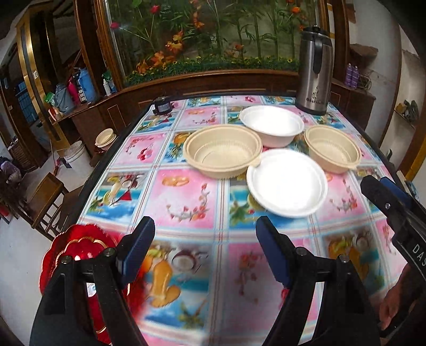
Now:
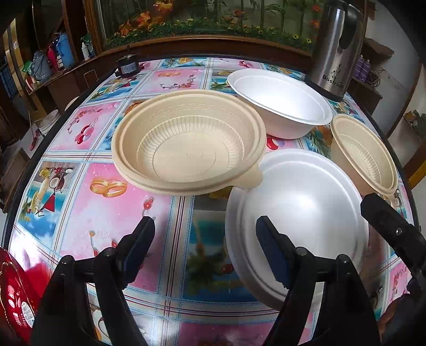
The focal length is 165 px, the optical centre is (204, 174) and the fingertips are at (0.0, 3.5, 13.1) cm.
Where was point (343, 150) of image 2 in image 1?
[311, 147]
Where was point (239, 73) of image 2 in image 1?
[246, 110]
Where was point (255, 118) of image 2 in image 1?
[256, 137]
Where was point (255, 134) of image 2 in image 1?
[256, 145]
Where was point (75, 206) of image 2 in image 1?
[152, 194]
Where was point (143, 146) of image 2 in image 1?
[196, 157]
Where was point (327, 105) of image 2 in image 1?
[303, 122]
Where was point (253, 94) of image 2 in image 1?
[255, 123]
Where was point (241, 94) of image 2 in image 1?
[247, 124]
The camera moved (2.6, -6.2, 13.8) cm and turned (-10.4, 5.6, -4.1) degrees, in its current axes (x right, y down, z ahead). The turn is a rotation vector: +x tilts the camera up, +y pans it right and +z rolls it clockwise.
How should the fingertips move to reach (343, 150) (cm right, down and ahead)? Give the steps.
Same point in image 1: (311, 147)
Lens distortion: too large to triangulate
Depth ~ 13.8 cm
Right of the camera ~ 16.1 cm
Down from the camera ~ -2.8 cm
From the fingertips = (right, down, depth) - fingertips = (16.1, -2.8, 13.8) - (0.0, 3.5, 13.1) = (16.1, -6.3, 0.7) cm
Would closing now pinch that exact spot? no
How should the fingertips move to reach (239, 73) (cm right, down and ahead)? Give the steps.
Same point in image 1: (246, 110)
Lens distortion: too large to triangulate
Depth ~ 21.0 cm
Right of the camera ~ 5.3 cm
Down from the camera ~ -15.3 cm
From the fingertips = (right, down, depth) - fingertips = (5.3, -15.3, 21.0) - (0.0, 3.5, 13.1) = (5.3, -18.8, 7.9) cm
Would closing now pinch that exact spot? no
